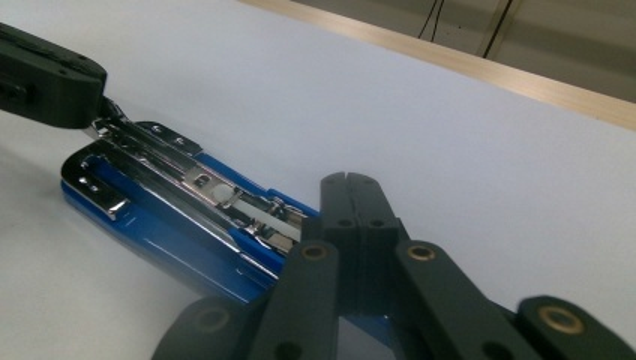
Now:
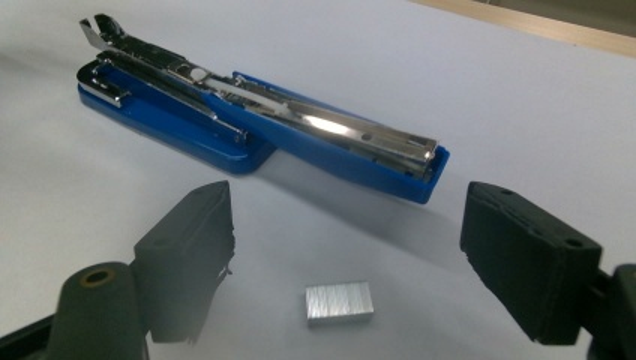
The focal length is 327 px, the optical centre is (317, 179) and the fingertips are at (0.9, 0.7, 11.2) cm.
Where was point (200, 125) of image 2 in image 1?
[219, 254]
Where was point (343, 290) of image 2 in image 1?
out of view
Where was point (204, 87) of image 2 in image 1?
[232, 215]
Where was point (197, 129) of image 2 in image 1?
[215, 260]
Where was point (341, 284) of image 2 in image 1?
out of view
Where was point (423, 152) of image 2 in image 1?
out of view
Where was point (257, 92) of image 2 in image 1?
[298, 223]
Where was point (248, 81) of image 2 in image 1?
[288, 207]
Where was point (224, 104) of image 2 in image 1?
[259, 246]
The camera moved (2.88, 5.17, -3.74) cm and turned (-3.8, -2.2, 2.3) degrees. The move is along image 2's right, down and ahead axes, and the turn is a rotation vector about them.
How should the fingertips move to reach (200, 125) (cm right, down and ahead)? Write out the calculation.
Match in image 1: (219, 254)
Lens distortion: small
Without the rotation = (219, 254) rotated by (3.8, 2.2, -2.3) degrees = (236, 234)
Disparity in y = 234 − 125 = 109 px
Pixels from centre = 234 − 179 = 55 px
Depth = (focal length × move down − pixels from centre × move ahead) ÷ disparity = (327 × 5.17 − 55 × (-3.74)) ÷ 109 = (1690.59 − (-205.7)) ÷ 109 = 1896.29 ÷ 109 = 17.4 cm
Right of the camera = (x − centre x) × depth ÷ focal length = (200 − 317) × 17.4 ÷ 327 = -6.2 cm
Down from the camera = (y − centre y) × depth ÷ focal length = (125 − 179) × 17.4 ÷ 327 = -2.9 cm
Offset = (right, down, depth) − fingertips = (-6.2, -2.9, 17.4) − (0.9, 0.7, 11.2) = (-7.1, -3.6, 6.2) cm
Is that point where the fingertips would close? no
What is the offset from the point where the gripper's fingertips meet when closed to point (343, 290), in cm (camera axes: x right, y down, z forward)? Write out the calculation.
Match in image 1: out of view, so can't triangulate
Estimated depth ≈ 12.5 cm
Right of the camera = (x − centre x) × depth ÷ focal length = (343 − 317) × 12.5 ÷ 327 = 1.0 cm
Down from the camera = (y − centre y) × depth ÷ focal length = (290 − 179) × 12.5 ÷ 327 = 4.2 cm
Offset = (right, down, depth) − fingertips = (1.0, 4.2, 12.5) − (0.9, 0.7, 11.2) = (0.1, 3.5, 1.3) cm
Is that point where the fingertips would close? no
